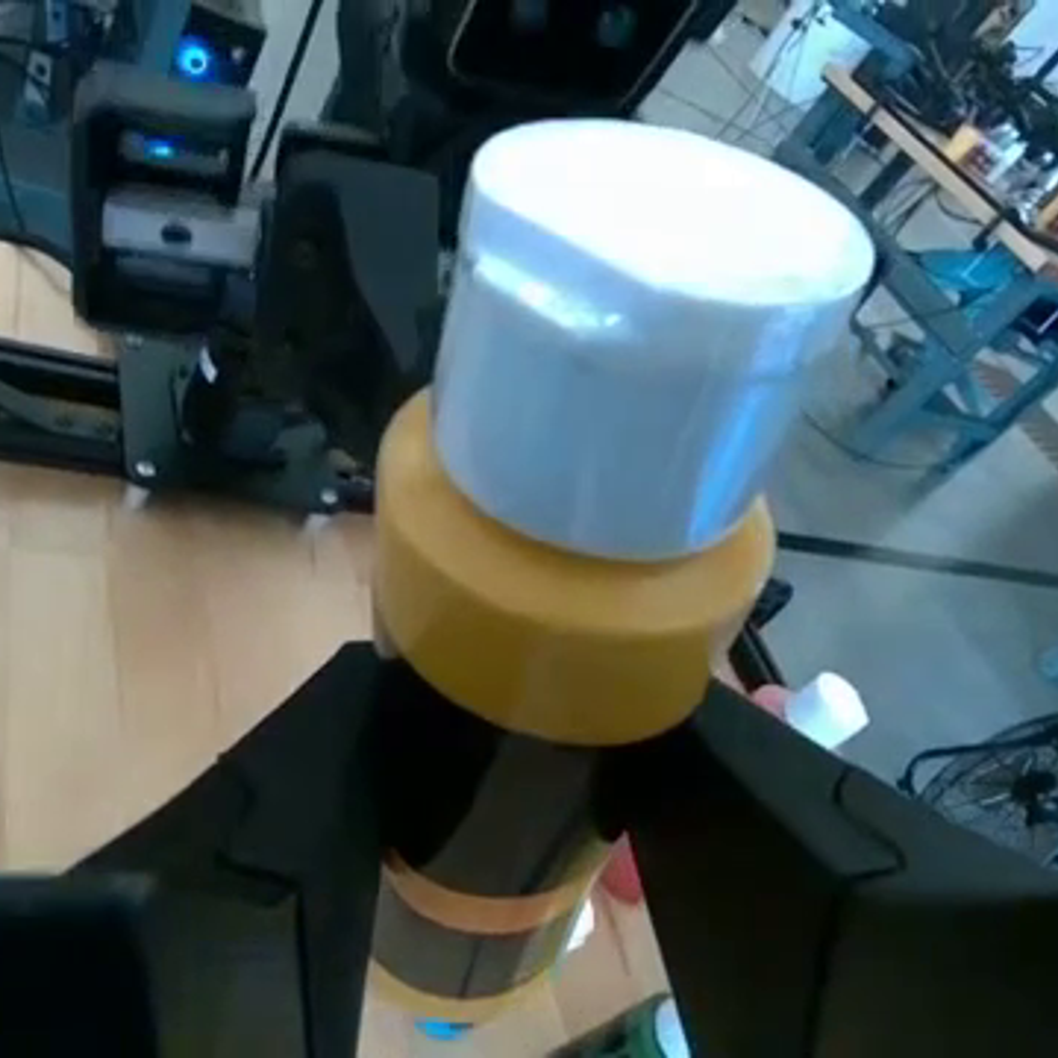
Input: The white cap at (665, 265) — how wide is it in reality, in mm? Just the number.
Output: 24
